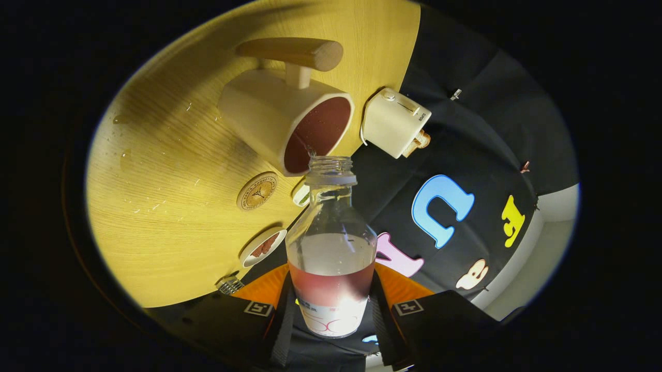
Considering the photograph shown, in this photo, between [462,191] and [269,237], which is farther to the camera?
[462,191]

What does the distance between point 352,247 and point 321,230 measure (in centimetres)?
2.0

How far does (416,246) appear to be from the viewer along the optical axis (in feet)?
2.088

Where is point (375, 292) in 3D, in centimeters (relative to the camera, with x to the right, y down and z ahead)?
(2.6, 7.6, 9.3)

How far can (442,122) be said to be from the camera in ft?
2.322

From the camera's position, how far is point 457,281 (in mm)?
592

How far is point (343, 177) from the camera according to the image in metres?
0.093

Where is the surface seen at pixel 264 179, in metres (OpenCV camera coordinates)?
(-0.109, -0.024, 0.241)

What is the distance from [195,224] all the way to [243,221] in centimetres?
10.9

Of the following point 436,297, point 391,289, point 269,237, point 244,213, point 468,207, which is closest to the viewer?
point 436,297

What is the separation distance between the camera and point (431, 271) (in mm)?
616

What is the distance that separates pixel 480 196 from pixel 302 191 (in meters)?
0.856

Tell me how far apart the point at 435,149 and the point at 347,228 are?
803 millimetres

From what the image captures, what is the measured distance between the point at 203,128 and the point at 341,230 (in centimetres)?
16.0

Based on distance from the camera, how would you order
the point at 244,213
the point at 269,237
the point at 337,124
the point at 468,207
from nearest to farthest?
the point at 337,124
the point at 244,213
the point at 269,237
the point at 468,207

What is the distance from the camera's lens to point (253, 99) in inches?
3.15

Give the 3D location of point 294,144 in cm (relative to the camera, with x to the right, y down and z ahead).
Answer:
(-3.6, -4.7, 13.8)

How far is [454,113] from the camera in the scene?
687 mm

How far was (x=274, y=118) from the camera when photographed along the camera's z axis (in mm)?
75

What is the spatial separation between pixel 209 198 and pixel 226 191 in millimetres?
27

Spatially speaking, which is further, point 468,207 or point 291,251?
point 468,207

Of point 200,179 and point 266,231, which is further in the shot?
point 266,231

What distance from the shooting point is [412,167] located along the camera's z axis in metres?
0.682
